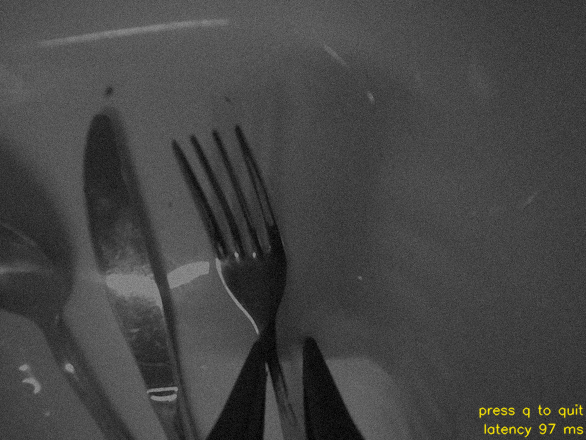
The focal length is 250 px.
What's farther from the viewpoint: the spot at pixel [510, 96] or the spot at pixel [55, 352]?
The spot at pixel [55, 352], I'd say.

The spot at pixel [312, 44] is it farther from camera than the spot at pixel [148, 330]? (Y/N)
N

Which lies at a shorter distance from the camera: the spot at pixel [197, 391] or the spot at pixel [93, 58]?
Pretty sure it's the spot at pixel [93, 58].

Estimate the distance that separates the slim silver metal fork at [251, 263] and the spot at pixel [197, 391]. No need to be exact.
Roughly 60 millimeters.

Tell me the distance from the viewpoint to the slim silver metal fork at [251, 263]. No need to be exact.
Maybe 78 millimeters.

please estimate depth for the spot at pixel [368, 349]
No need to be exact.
About 96 millimeters from the camera.

